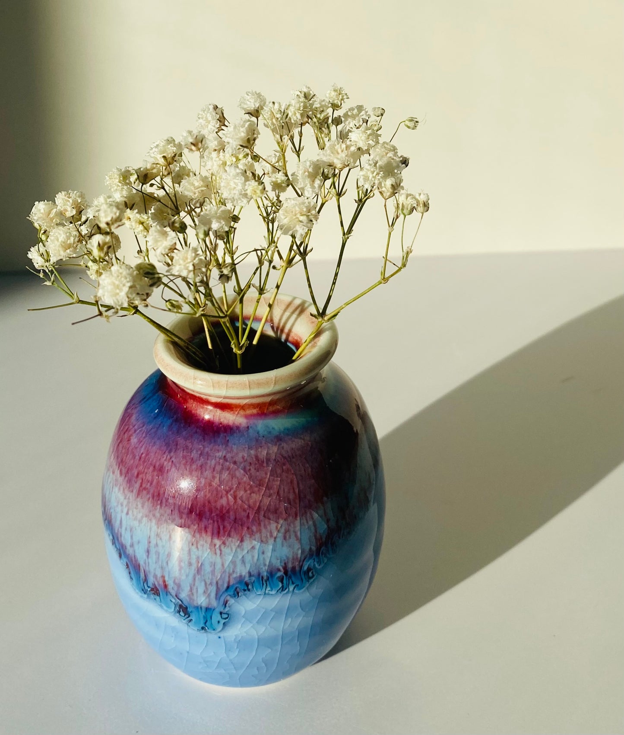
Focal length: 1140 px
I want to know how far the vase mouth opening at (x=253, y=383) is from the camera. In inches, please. ~10.3 inches
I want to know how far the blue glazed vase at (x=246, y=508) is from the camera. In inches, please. ~10.5 inches
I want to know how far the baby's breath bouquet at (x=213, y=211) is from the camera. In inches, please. ~9.6 inches
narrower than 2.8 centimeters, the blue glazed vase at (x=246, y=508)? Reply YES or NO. NO
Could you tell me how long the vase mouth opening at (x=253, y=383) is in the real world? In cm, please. ~4.3 centimeters
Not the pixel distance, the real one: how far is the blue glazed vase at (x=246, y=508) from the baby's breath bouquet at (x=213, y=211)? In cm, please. ~7.1 centimeters
